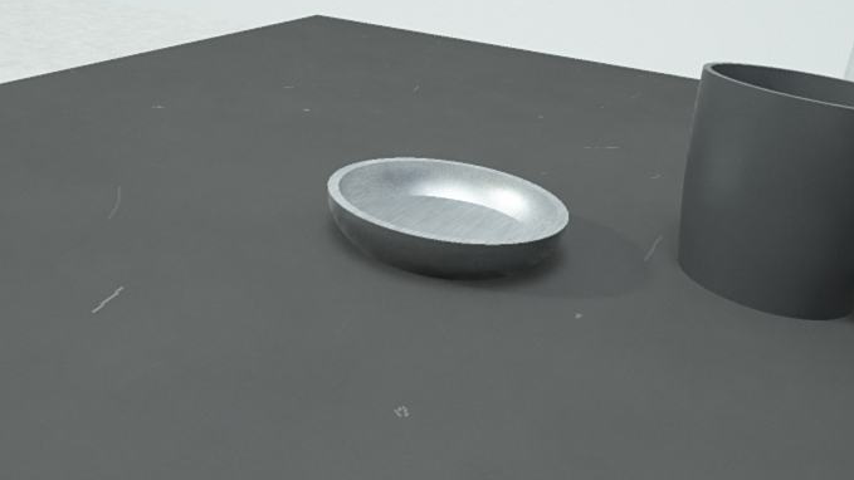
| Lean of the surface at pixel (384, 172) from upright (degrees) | 12 |
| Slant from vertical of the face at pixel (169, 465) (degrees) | 90 |
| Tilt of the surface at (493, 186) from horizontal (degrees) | 74 |
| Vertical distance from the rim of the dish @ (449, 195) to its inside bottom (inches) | 0.5 |
